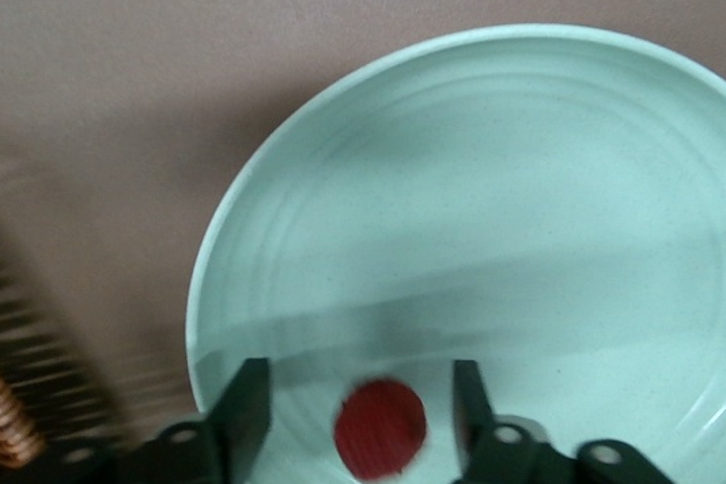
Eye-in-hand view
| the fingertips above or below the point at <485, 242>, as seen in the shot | below |
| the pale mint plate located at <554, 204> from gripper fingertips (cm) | 8 |
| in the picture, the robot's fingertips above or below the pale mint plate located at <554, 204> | below |
